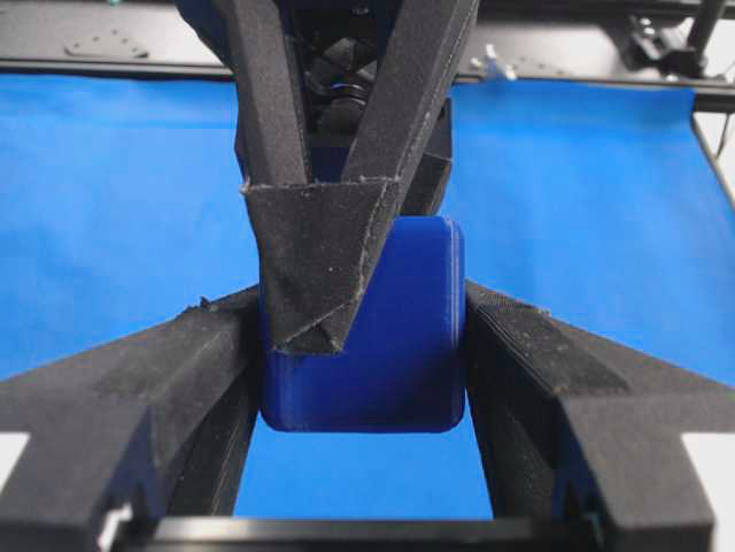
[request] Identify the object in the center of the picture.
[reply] a blue block
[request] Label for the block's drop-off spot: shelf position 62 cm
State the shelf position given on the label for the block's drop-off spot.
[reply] 62 cm
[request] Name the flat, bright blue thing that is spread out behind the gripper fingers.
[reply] a blue cloth or sheet
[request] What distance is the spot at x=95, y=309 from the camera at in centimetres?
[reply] 49.3
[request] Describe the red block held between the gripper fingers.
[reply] The block held between the fingers is blue, not red.
